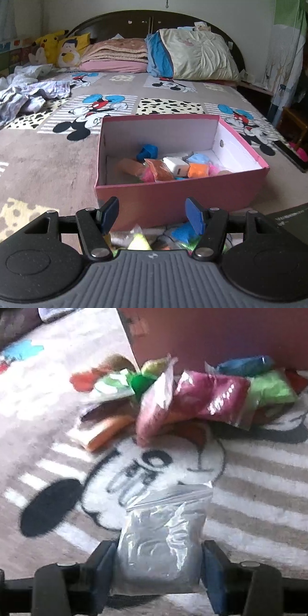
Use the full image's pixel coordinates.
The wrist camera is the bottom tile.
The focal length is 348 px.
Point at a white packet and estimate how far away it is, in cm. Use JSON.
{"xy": [162, 542], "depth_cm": 13.1}
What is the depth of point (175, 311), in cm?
32.0
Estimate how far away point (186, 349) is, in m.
0.347
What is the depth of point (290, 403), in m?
0.268
